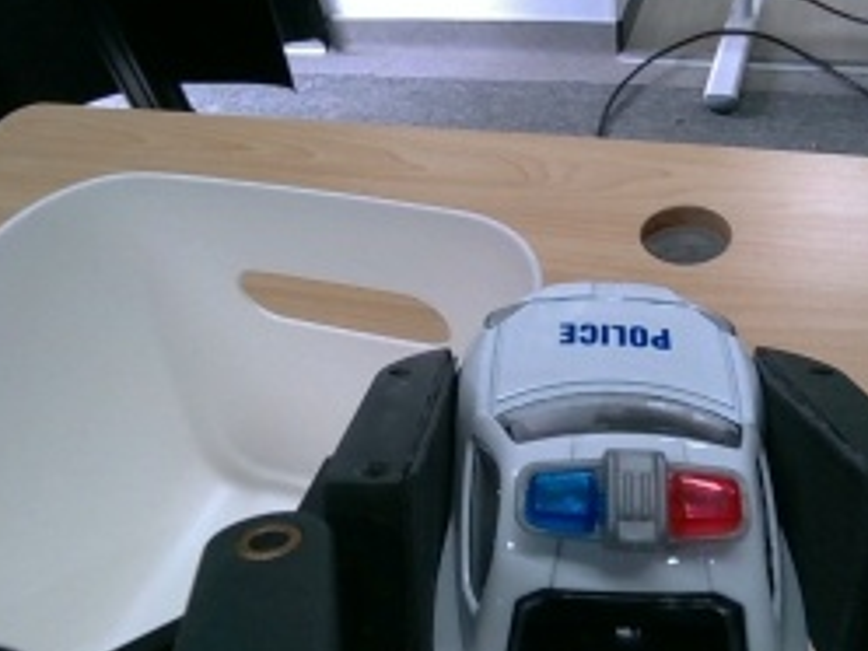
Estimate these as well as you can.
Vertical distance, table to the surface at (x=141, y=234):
126 mm
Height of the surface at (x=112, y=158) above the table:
0 mm
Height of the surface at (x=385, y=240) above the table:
134 mm
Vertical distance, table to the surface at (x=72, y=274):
124 mm
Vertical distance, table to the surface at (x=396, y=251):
130 mm
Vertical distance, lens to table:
280 mm
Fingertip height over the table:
190 mm
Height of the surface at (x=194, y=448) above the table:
25 mm
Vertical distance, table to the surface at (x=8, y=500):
80 mm
